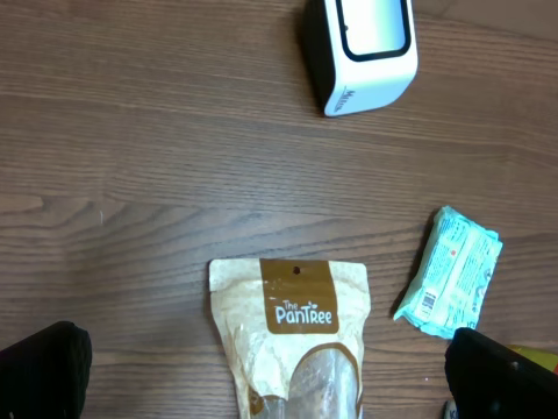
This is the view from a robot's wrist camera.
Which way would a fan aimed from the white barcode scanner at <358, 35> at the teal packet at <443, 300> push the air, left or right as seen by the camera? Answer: right
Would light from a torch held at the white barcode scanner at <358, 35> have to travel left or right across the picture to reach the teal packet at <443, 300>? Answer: right
